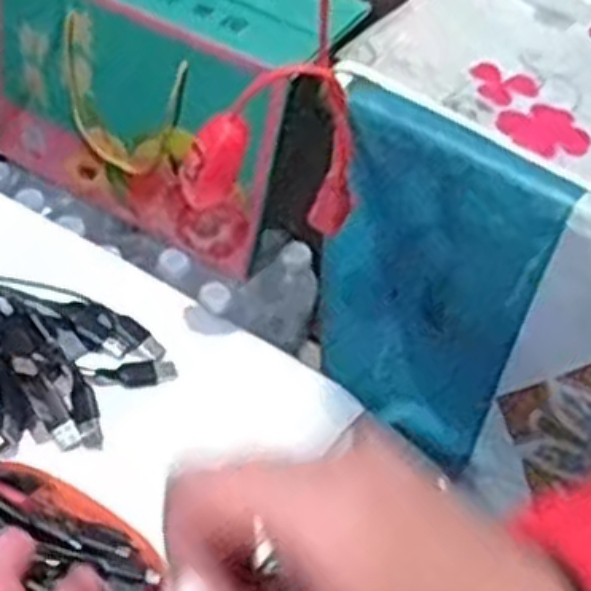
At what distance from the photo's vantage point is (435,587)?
281 mm

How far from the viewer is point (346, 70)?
2.743 feet

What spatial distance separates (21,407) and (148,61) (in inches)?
20.16

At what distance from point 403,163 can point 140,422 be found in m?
0.33

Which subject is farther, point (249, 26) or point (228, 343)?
point (249, 26)

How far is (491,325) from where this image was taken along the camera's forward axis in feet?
2.90

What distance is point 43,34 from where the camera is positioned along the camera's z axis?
3.421ft

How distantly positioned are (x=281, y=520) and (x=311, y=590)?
2.0 centimetres

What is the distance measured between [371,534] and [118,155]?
852 mm

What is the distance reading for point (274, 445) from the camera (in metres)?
0.59

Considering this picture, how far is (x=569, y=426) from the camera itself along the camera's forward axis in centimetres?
90.6

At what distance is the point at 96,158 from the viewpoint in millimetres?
1104

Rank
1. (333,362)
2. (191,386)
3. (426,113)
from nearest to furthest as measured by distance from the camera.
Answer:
1. (191,386)
2. (426,113)
3. (333,362)

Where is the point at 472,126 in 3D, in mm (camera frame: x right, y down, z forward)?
(121, -116, 805)

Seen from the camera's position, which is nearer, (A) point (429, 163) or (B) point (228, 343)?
(B) point (228, 343)

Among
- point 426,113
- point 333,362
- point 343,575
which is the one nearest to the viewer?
point 343,575

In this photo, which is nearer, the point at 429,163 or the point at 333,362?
the point at 429,163

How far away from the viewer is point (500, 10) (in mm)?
927

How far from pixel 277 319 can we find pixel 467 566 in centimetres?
89.2

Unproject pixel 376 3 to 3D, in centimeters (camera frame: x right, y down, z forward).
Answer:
(7.1, -26.6, 105.6)

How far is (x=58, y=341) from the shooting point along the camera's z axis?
61.2 cm

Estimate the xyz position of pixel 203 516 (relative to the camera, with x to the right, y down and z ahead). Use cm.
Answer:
(-2.5, 5.9, 28.9)

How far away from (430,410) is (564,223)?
10.23 inches
